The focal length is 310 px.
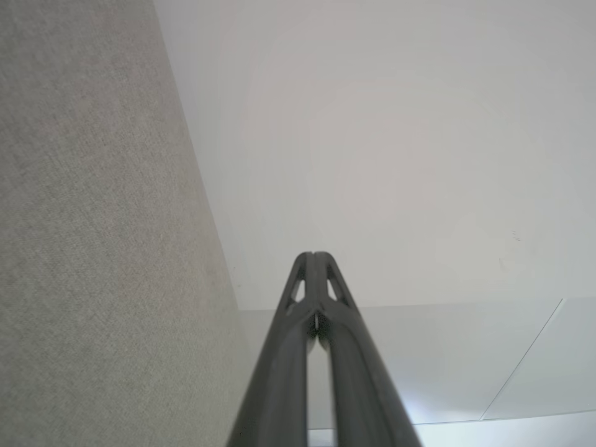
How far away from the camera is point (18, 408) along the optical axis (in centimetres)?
15.4

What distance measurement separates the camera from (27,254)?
0.159 metres

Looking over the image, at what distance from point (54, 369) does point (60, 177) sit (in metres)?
0.108

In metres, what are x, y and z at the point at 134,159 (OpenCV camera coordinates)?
(-0.133, -0.052, 0.254)

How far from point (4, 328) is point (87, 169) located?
0.330ft

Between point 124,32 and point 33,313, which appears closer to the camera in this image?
point 33,313

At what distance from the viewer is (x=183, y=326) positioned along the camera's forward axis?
0.331 metres

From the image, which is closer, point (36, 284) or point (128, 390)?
point (36, 284)

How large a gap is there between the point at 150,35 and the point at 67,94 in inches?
6.12

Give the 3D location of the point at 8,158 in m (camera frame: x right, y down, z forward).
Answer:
(-0.141, -0.032, 0.150)

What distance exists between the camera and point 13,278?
152 millimetres

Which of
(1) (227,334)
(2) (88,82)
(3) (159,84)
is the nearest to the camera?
(2) (88,82)

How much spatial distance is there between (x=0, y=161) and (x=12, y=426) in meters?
0.130

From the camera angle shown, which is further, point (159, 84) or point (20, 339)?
point (159, 84)

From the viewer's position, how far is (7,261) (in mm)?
149

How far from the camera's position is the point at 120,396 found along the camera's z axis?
0.229 meters

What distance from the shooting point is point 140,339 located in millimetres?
253

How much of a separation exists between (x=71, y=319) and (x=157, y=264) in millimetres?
98

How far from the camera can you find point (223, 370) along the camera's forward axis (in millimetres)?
482

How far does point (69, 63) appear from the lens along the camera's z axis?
189 mm

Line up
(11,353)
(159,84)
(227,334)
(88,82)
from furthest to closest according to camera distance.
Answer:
(227,334), (159,84), (88,82), (11,353)

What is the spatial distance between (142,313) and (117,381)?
51mm

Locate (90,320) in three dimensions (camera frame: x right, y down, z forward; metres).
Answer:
(-0.132, 0.062, 0.201)
